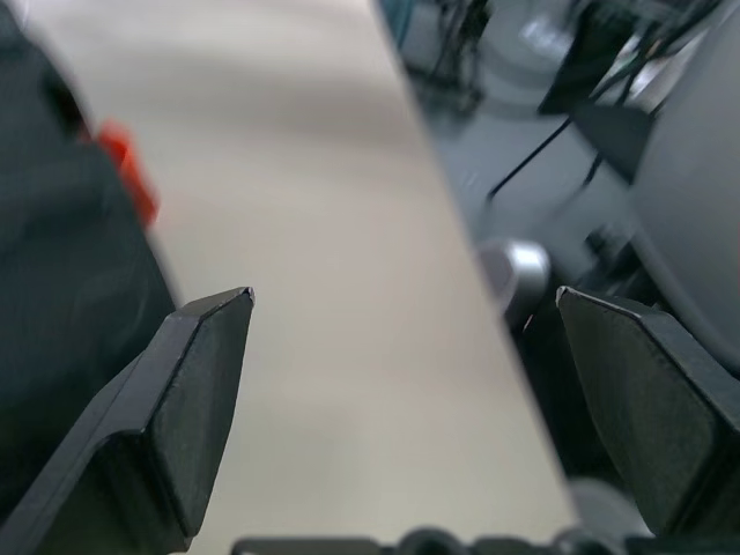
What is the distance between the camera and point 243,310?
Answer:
99 millimetres
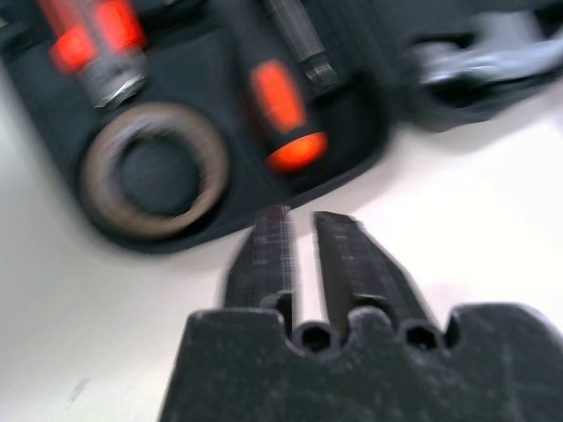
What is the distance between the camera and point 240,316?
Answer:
63 millimetres
